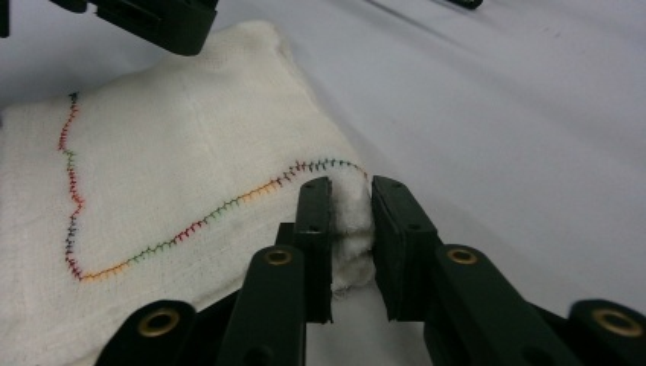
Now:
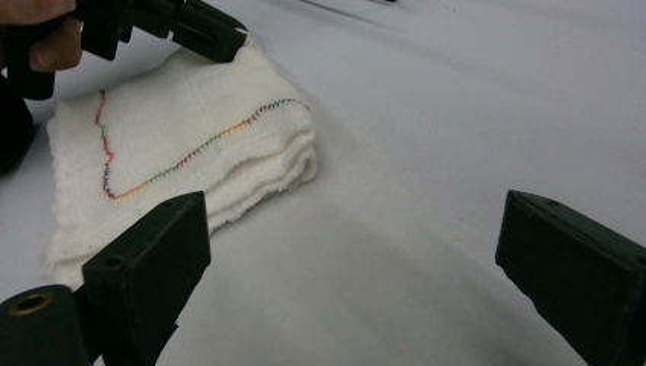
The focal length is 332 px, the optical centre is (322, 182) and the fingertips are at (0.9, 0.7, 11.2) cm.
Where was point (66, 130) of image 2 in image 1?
[17, 150]
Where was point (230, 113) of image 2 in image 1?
[253, 165]
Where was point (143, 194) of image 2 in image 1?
[123, 281]
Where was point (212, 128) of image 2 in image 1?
[226, 187]
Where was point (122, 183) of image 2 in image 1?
[93, 256]
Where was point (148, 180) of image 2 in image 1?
[131, 258]
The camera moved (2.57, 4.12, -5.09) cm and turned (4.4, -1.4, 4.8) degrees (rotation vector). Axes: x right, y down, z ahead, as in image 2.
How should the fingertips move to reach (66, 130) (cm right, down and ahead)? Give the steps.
Same point in image 1: (17, 150)
Lens distortion: small
Corrected for the turn = (17, 150) rotated by (-4.4, 1.4, -4.8) degrees = (32, 201)
Parallax in y = 201 - 130 = 71 px
Pixels from centre = 201 - 182 = 19 px
Depth = (focal length * move down - pixels from centre * move ahead) / parallax = (332 * 4.12 - 19 * (-5.09)) / 71 = (1367.84 - (-96.71)) / 71 = 1464.55 / 71 = 20.6 cm
Right of the camera = (x - centre x) * depth / focal length = (66 - 322) * 20.6 / 332 = -15.9 cm
Down from the camera = (y - centre y) * depth / focal length = (130 - 182) * 20.6 / 332 = -3.2 cm
Offset = (right, down, depth) - fingertips = (-15.9, -3.2, 20.6) - (0.9, 0.7, 11.2) = (-16.8, -3.9, 9.4) cm
If I closed now, would that point be between the fingertips? no
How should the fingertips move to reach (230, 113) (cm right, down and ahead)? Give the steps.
Same point in image 1: (253, 165)
Lens distortion: small
Corrected for the turn = (253, 165) rotated by (-4.4, 1.4, -4.8) degrees = (261, 196)
Parallax in y = 196 - 113 = 83 px
Pixels from centre = 196 - 182 = 14 px
Depth = (focal length * move down - pixels from centre * move ahead) / parallax = (332 * 4.12 - 14 * (-5.09)) / 83 = (1367.84 - (-71.26)) / 83 = 1439.1 / 83 = 17.3 cm
Right of the camera = (x - centre x) * depth / focal length = (230 - 322) * 17.3 / 332 = -4.8 cm
Down from the camera = (y - centre y) * depth / focal length = (113 - 182) * 17.3 / 332 = -3.6 cm
Offset = (right, down, depth) - fingertips = (-4.8, -3.6, 17.3) - (0.9, 0.7, 11.2) = (-5.7, -4.3, 6.1) cm
If I closed now, would that point be between the fingertips? no
